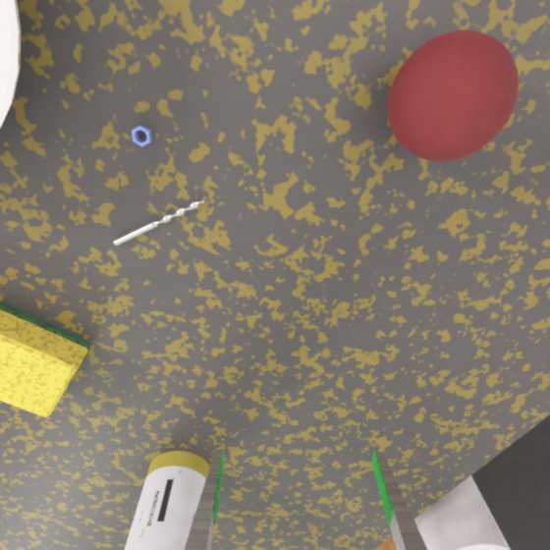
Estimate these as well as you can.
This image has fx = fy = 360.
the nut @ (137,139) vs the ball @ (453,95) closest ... the ball
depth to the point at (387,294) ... 0.259 metres
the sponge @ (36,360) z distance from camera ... 0.242 metres
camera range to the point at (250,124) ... 0.204 metres
